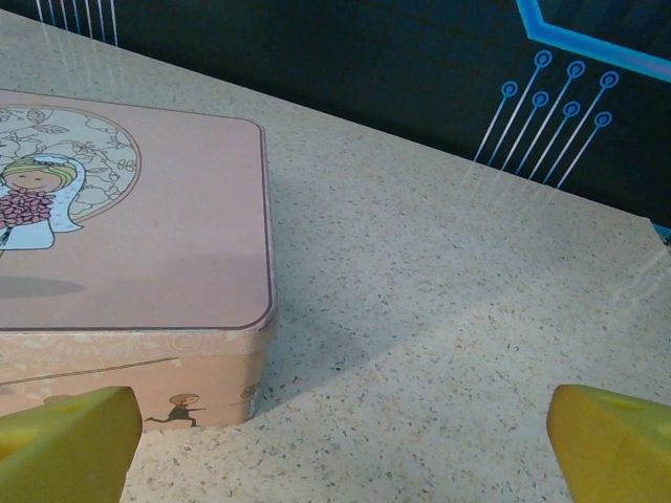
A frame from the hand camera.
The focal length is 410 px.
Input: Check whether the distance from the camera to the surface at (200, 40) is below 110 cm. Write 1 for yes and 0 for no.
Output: 1
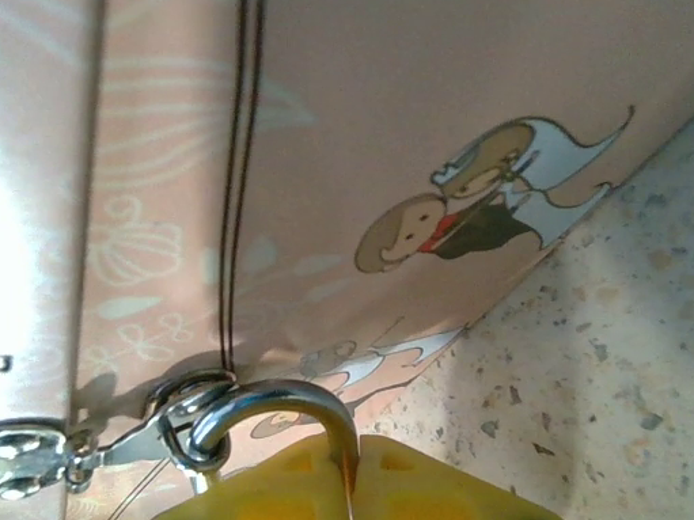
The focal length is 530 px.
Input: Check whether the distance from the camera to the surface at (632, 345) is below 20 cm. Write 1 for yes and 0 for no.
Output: 1
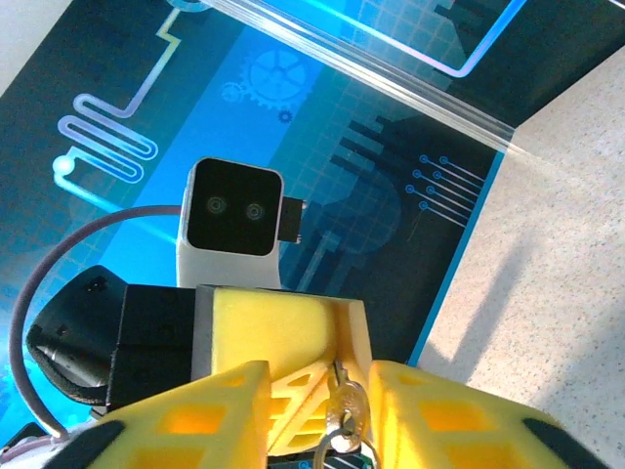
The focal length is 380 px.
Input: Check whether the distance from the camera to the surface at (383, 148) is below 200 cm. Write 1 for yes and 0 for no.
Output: 1
